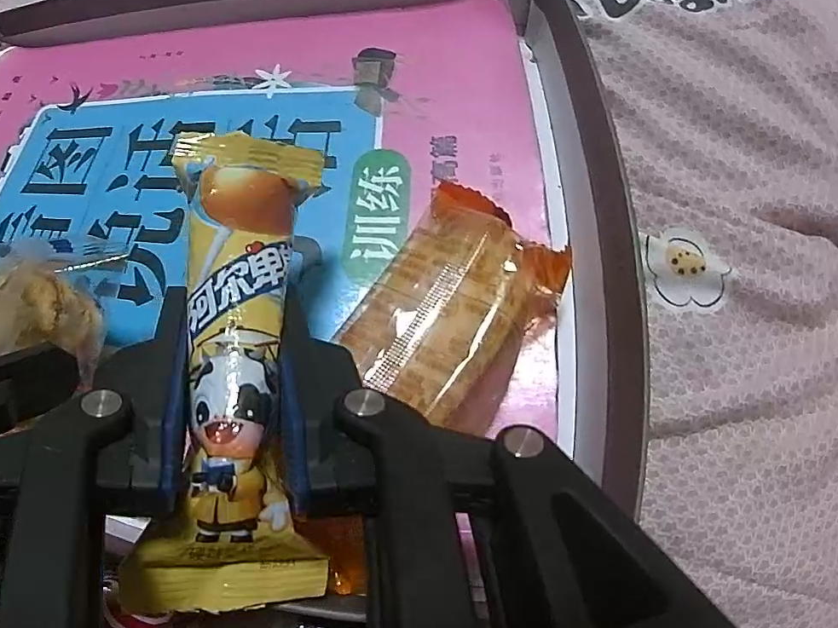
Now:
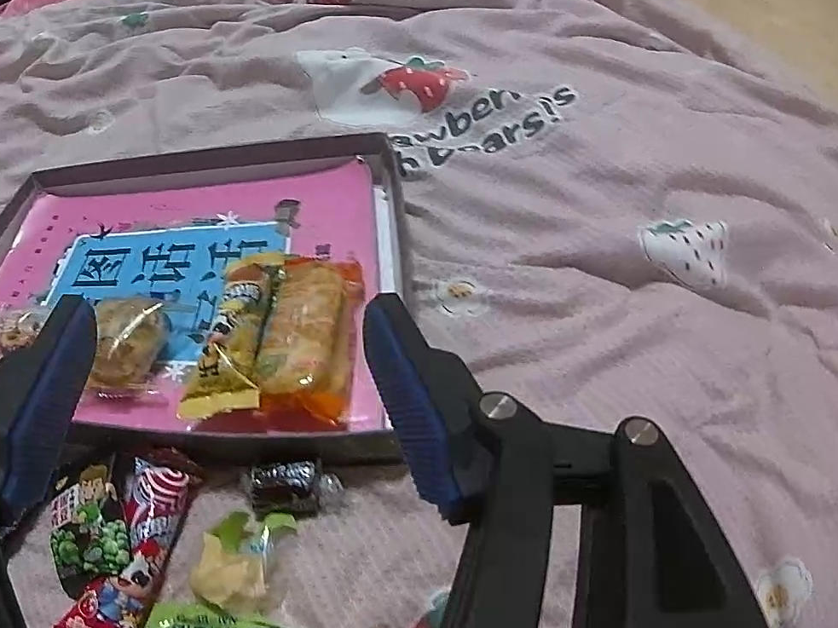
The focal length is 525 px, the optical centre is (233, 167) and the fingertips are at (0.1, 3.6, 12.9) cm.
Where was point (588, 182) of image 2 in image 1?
[828, 93]
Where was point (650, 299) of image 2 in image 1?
out of view
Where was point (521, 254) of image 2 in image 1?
[764, 200]
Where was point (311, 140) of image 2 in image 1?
out of view
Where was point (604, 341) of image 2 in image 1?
out of view
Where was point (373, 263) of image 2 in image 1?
[535, 179]
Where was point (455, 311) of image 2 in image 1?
[676, 300]
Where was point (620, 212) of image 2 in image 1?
out of view
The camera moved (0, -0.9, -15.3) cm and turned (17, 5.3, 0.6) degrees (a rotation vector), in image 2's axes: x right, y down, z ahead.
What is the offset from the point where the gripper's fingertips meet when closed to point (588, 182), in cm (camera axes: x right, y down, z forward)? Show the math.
In image 1: (828, 93)
Lens distortion: too large to triangulate
Depth by eye ≈ 27.6 cm
Right of the camera ≈ 22.5 cm
Down from the camera ≈ 1.0 cm
From the fingertips = (right, down, depth) − fingertips = (22.5, 1.0, 27.6) − (0.1, 3.6, 12.9) = (22.4, -2.6, 14.7) cm
If I closed now, would that point be between the fingertips? no
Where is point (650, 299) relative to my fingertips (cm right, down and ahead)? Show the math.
In image 1: out of view, so can't triangulate
Depth by eye ≈ 20.4 cm
Right of the camera ≈ 21.9 cm
Down from the camera ≈ 7.0 cm
From the fingertips = (right, down, depth) − fingertips = (21.9, 7.0, 20.4) − (0.1, 3.6, 12.9) = (21.8, 3.4, 7.5) cm
If I closed now, would that point be between the fingertips? no
